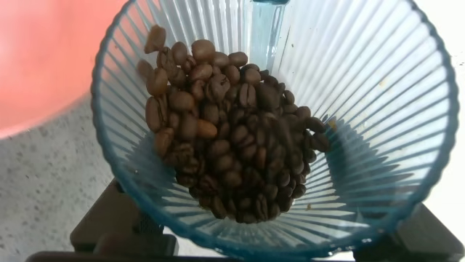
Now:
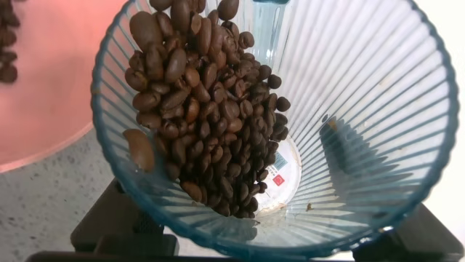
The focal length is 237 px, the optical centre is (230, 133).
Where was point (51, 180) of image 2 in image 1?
[13, 152]
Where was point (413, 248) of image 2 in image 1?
on the gripper
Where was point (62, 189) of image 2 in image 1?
[26, 164]
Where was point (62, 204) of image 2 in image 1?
[22, 181]
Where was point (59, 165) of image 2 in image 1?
[28, 137]
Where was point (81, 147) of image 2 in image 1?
[58, 120]
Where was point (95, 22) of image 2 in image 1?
out of view
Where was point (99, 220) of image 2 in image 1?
on the gripper
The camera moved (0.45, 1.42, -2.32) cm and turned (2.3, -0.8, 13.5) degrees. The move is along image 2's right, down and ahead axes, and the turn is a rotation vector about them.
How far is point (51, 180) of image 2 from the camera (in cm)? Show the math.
In image 1: (13, 152)
Lens distortion: small
With the camera's turn undone = (13, 152) rotated by (-2.3, 0.8, -13.5) degrees = (29, 211)
Parallax in y = 211 - 180 = 31 px
Pixels from centre = 211 - 133 = 78 px
Depth = (focal length * move down - pixels from centre * move ahead) / parallax = (237 * 1.42 - 78 * (-2.32)) / 31 = (336.54 - (-180.96)) / 31 = 517.5 / 31 = 16.7 cm
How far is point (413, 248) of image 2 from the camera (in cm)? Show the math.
In image 1: it moves with the camera, so can't triangulate
Estimated depth: about 6.6 cm
